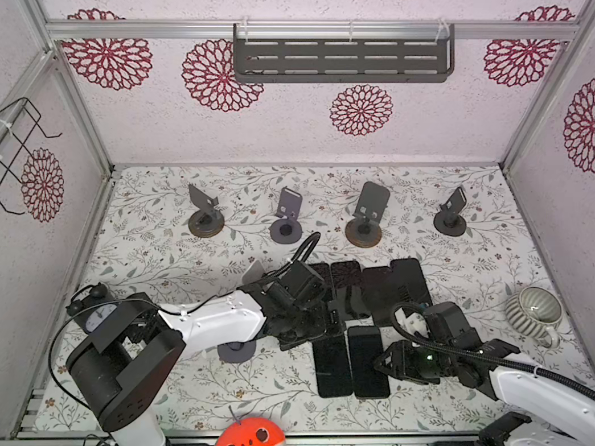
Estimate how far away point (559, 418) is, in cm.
52.3
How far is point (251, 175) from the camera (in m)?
1.225
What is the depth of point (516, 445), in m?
0.626
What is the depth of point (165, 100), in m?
1.111
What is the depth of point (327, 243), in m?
1.076
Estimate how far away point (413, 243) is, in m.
1.073
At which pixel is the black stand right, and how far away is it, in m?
(448, 221), 1.072 m
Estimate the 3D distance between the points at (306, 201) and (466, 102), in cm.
50.1
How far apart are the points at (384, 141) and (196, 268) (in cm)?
64.5
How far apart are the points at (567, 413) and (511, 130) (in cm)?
88.7
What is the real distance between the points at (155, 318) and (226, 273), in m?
0.512
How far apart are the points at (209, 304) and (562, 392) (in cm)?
46.0
